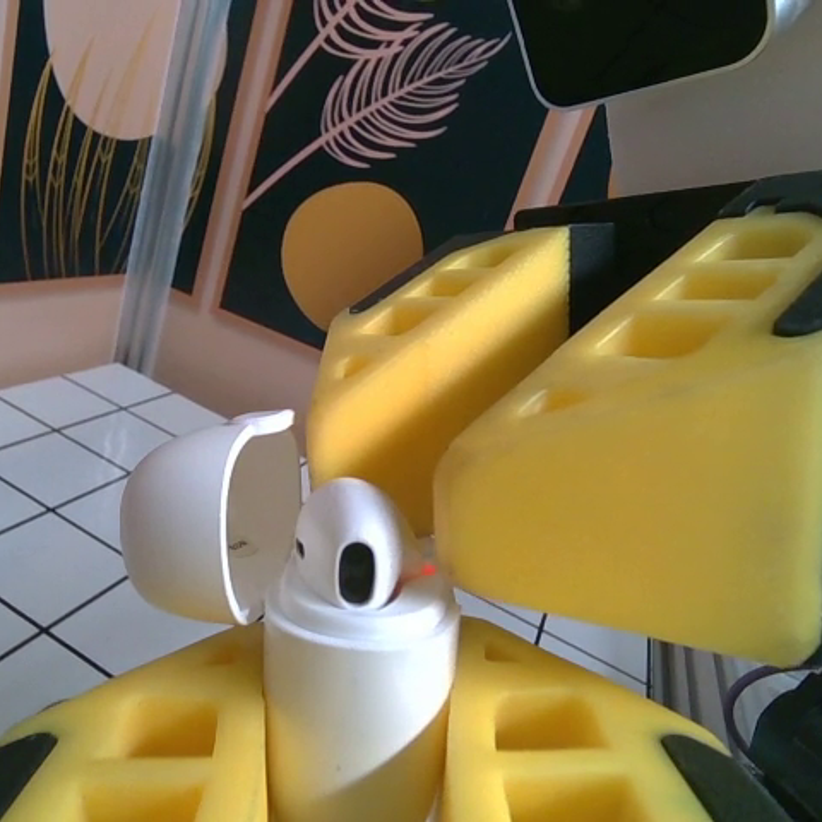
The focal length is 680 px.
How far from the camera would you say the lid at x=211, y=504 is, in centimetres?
6.6 centimetres
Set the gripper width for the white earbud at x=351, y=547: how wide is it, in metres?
0.012 metres
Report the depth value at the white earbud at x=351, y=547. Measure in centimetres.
6.7 centimetres
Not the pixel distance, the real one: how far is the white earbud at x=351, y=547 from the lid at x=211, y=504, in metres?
0.014 metres
